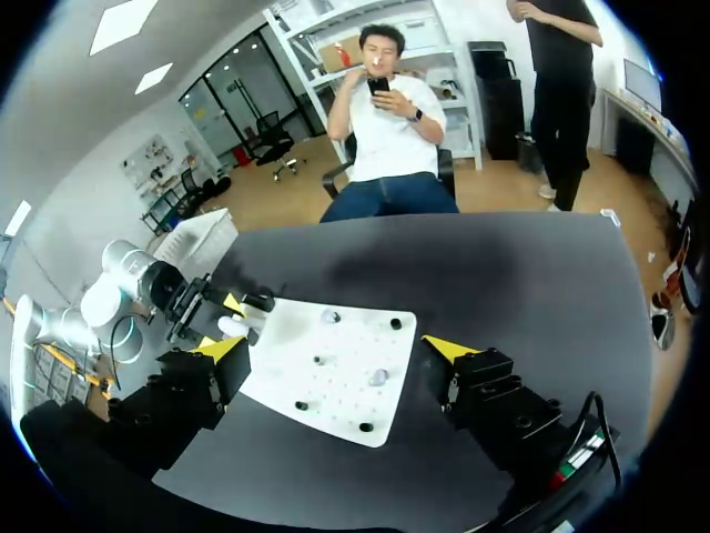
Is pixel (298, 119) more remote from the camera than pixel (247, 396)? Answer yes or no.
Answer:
Yes
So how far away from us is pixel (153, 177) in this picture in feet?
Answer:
Its depth is about 9.6 ft.
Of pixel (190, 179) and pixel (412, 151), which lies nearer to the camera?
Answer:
Pixel (412, 151) sits closer.
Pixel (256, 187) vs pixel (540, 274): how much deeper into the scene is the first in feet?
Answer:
Pixel (256, 187) is 9.5 ft farther back.
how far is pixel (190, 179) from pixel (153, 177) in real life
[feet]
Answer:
Close to 2.7 ft.
